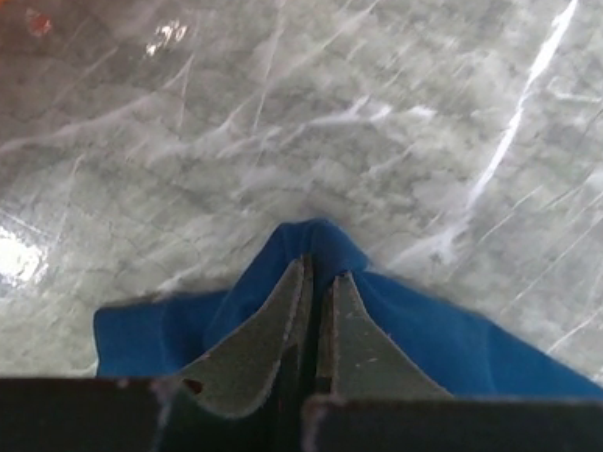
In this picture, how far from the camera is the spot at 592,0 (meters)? around 0.204m
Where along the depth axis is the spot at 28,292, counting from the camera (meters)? around 0.192m
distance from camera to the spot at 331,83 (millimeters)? around 194mm
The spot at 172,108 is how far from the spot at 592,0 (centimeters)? around 14.9cm
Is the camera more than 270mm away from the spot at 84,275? no
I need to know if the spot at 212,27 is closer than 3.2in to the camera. no
